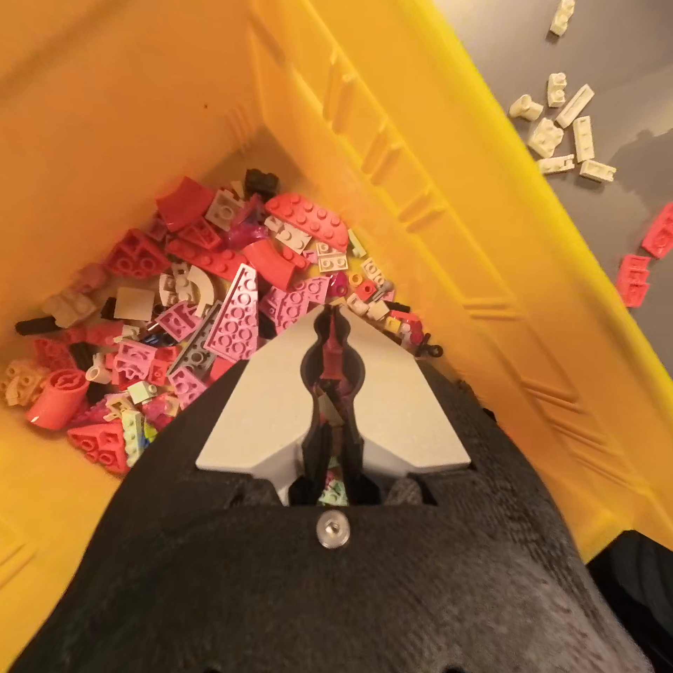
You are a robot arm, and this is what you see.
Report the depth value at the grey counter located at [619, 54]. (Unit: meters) 0.171 m
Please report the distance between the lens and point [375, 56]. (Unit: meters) 0.074 m
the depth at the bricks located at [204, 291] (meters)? 0.147 m
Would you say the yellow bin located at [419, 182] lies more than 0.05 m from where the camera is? yes
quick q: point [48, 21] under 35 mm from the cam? no
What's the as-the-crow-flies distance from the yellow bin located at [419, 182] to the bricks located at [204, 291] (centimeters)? 11.3 cm
